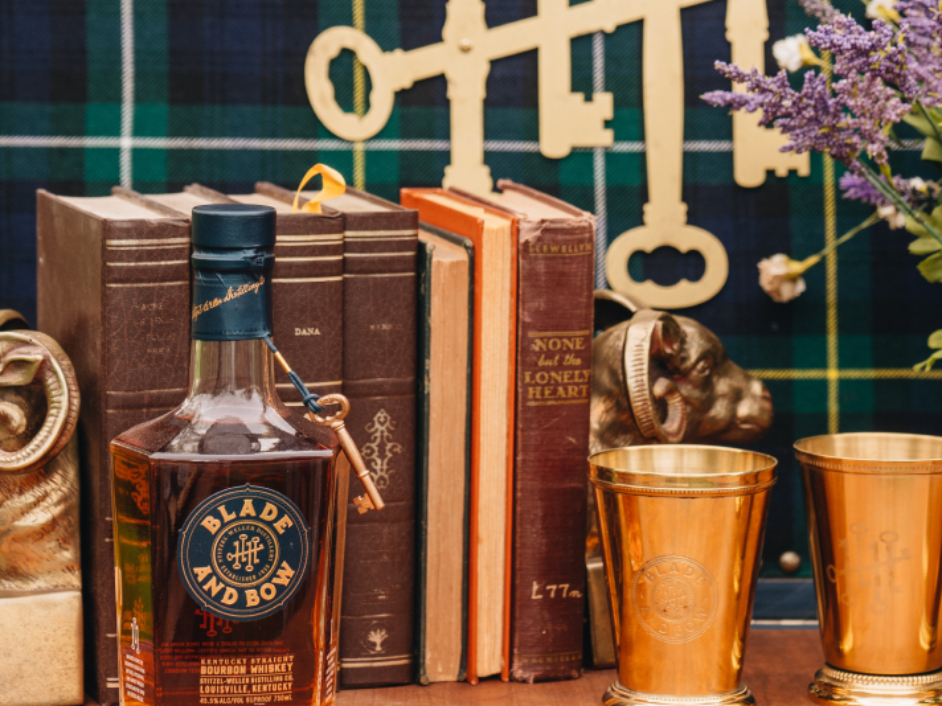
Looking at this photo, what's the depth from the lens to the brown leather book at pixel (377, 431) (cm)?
That's 93.1 centimetres.
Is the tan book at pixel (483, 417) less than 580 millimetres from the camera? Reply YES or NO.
NO
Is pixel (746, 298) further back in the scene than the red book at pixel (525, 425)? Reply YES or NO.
YES
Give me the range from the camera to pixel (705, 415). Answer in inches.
38.9 inches from the camera.
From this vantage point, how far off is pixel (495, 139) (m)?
About 1.082 metres from the camera.
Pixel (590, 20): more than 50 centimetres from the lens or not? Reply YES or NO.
YES
